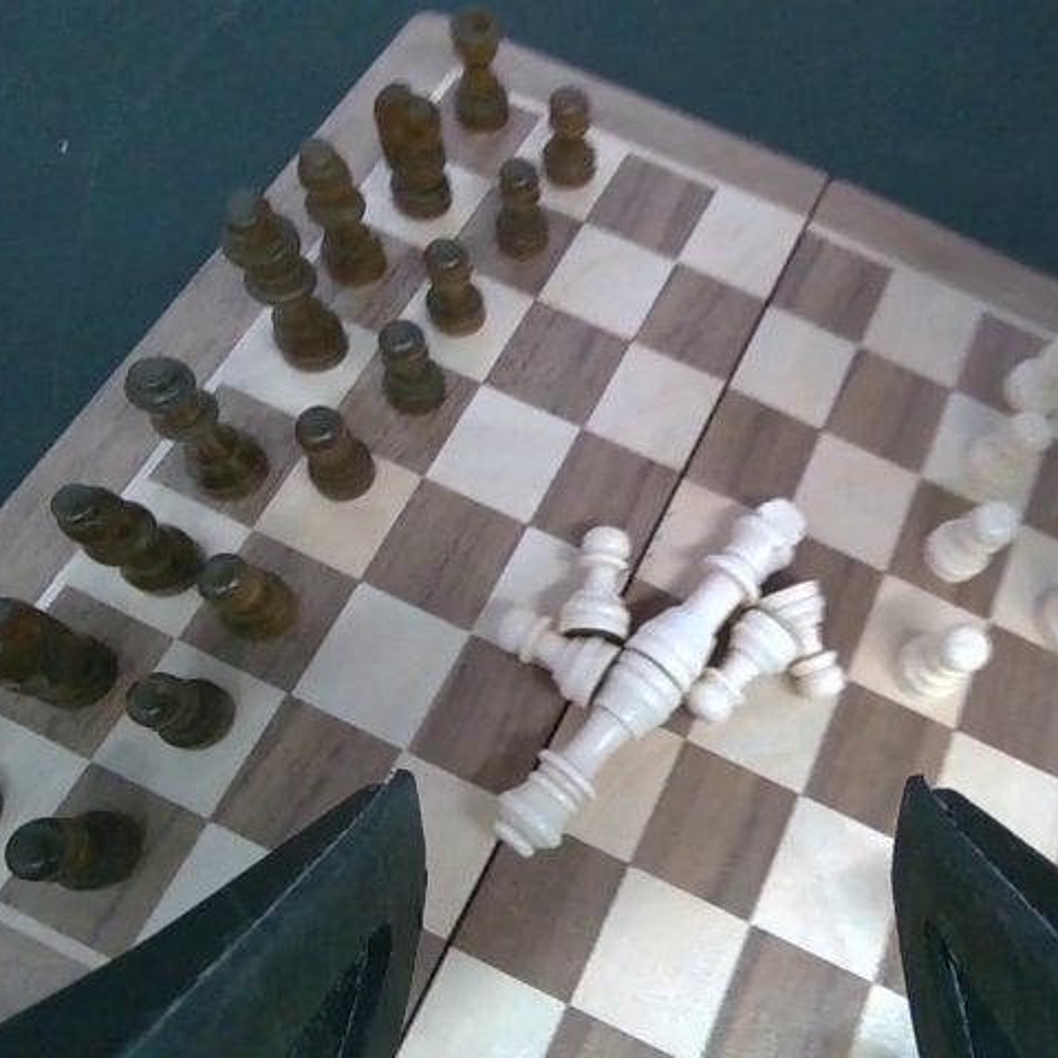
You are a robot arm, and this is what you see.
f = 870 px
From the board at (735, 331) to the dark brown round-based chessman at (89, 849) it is 0.194 meters.
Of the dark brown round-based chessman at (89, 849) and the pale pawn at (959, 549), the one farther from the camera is the pale pawn.
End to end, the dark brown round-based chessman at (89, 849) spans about 0.027 meters.
